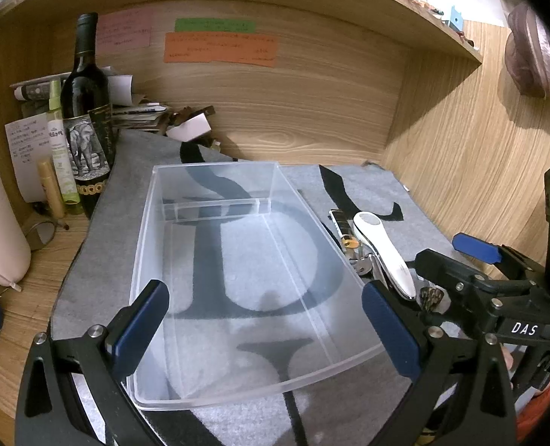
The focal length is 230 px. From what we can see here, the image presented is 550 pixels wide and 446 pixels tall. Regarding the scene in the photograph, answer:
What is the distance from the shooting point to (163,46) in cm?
29.1

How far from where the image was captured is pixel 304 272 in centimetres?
25.4

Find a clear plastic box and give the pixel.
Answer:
[144, 236]

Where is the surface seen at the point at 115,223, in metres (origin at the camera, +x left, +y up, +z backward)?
(0.218, -0.002, -0.263)

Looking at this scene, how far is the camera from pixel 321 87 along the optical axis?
41.9cm

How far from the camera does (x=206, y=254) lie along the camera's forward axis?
0.258 meters

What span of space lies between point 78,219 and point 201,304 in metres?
0.259

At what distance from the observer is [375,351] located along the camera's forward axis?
0.123m

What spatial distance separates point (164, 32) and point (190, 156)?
0.255 m

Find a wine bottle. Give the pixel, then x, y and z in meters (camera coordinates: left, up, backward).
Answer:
(86, 97), at (0.224, 0.149, -0.176)

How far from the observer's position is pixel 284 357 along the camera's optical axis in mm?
178

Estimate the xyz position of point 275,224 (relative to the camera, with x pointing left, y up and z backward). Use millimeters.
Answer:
(-1, -3, -323)

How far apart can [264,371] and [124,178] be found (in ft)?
0.986

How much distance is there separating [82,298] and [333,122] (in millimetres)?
548

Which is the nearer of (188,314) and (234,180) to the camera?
(188,314)

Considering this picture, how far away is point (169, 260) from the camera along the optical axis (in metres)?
0.240

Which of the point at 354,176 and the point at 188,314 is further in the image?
the point at 354,176

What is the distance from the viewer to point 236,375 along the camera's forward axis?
158mm

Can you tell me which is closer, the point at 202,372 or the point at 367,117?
the point at 202,372

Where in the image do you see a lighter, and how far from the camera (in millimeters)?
(347, 231), 319 millimeters
